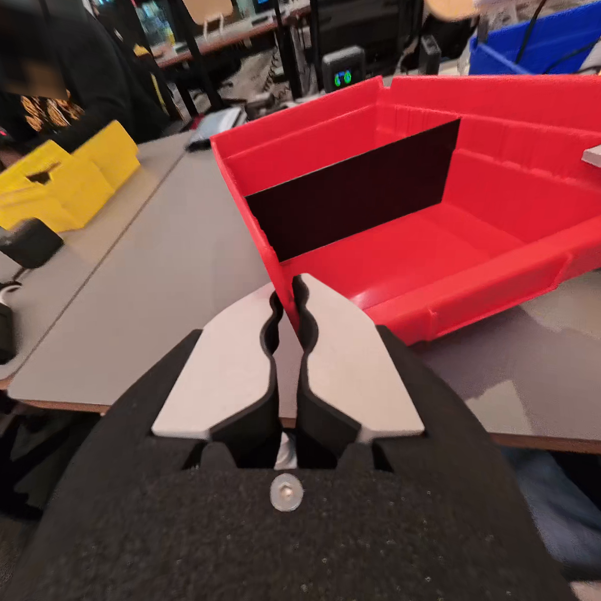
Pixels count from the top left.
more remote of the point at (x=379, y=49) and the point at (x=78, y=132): The point at (x=379, y=49).
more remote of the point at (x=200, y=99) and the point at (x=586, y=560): The point at (x=200, y=99).
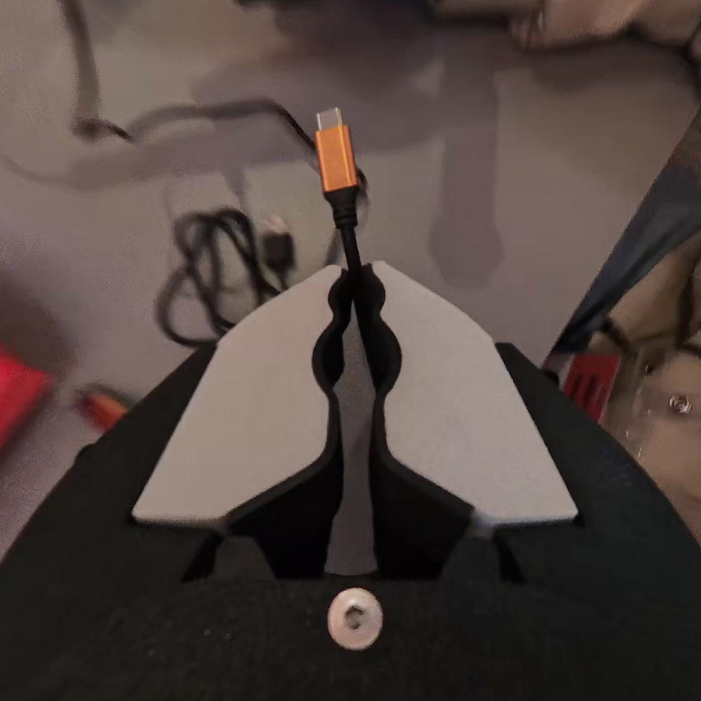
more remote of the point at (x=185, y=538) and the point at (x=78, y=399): The point at (x=78, y=399).
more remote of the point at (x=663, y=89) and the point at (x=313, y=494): The point at (x=663, y=89).
